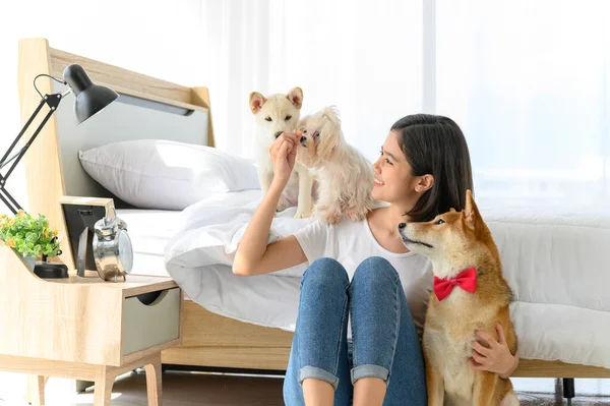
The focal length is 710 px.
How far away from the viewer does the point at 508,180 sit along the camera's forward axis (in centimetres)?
389

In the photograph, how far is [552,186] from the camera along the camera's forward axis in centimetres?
384

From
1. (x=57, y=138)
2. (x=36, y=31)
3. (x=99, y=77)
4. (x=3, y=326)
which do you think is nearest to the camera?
(x=3, y=326)

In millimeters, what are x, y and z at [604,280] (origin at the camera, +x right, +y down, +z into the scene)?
(765, 197, 1806)

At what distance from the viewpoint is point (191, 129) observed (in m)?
3.55

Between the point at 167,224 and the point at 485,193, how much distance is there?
221cm

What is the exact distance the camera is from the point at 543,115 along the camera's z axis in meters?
3.83

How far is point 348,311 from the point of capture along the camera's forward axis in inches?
59.9

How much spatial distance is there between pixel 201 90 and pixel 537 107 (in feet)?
5.94

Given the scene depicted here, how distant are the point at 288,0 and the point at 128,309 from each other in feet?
9.06

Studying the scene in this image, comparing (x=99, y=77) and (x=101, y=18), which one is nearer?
(x=99, y=77)

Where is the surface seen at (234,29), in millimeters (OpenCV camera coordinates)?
(-412, -1014, 4125)

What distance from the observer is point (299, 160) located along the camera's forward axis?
1831 millimetres

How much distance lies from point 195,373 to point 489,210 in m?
1.45

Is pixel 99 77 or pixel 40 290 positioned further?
pixel 99 77

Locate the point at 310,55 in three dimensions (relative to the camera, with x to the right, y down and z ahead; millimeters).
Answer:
(32, -851, 4082)

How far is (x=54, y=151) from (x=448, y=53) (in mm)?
2398

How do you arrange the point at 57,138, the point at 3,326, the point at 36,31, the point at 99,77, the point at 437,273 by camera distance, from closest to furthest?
the point at 437,273 → the point at 3,326 → the point at 57,138 → the point at 99,77 → the point at 36,31

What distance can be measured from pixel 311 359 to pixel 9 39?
2655 millimetres

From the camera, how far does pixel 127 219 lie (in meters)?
2.31

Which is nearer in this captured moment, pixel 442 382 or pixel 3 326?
pixel 442 382

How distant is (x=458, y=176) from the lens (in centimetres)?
170

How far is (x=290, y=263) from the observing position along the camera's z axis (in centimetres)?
182
